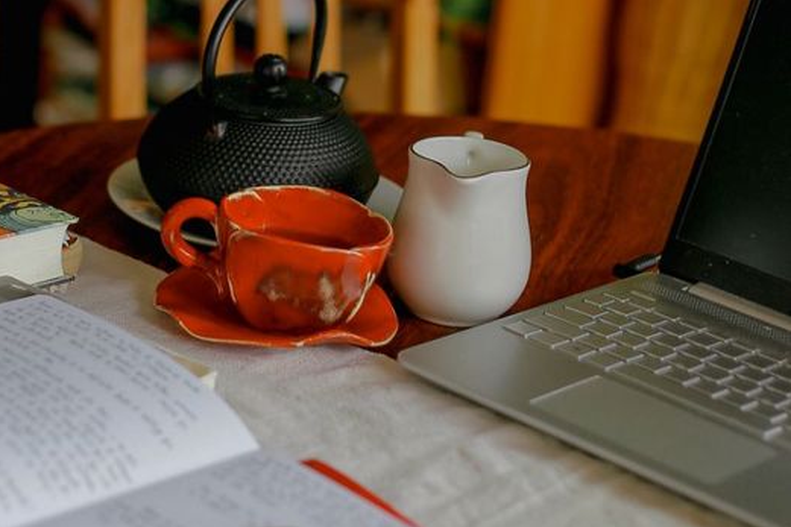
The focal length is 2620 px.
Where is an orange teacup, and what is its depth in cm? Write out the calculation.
Pixel: (286, 254)
Edges: (161, 233), (380, 266)
Apparent size = sqrt((380 - 161)^2 + (266 - 233)^2) = 221 px
Physical size ≈ 12.6 cm
Distance = focal length * physical size / apparent size = 2620 * 12.6 / 221 = 149.4 cm
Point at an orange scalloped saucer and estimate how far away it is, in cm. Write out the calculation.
Pixel: (233, 330)
Edges: (154, 299), (393, 333)
Apparent size = sqrt((393 - 154)^2 + (333 - 299)^2) = 241 px
Physical size ≈ 14.0 cm
Distance = focal length * physical size / apparent size = 2620 * 14.0 / 241 = 152.2 cm
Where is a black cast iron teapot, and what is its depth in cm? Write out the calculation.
Pixel: (257, 120)
Edges: (141, 175), (345, 81)
Apparent size = sqrt((345 - 141)^2 + (175 - 81)^2) = 225 px
Physical size ≈ 13.7 cm
Distance = focal length * physical size / apparent size = 2620 * 13.7 / 225 = 159.5 cm
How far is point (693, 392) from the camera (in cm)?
145.1
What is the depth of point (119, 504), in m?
1.270
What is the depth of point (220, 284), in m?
1.507
